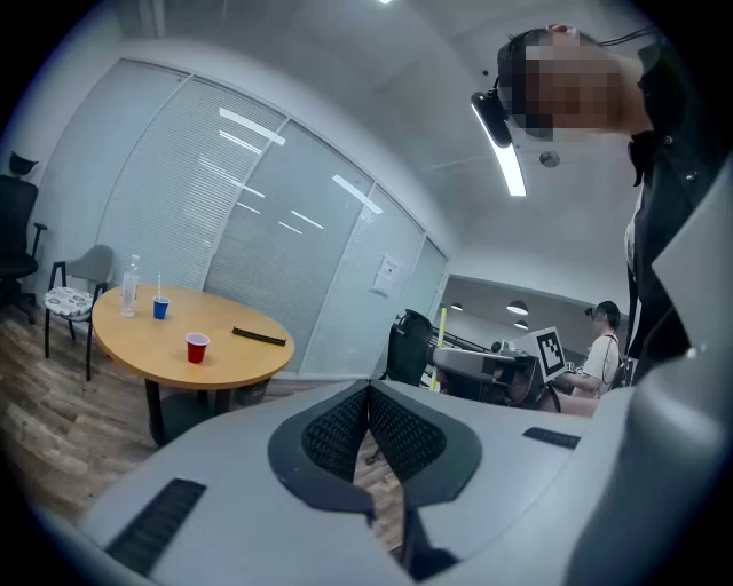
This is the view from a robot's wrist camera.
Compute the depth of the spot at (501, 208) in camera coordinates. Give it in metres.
2.45
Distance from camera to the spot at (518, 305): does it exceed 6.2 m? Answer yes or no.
no
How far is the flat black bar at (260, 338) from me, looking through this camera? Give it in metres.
0.76
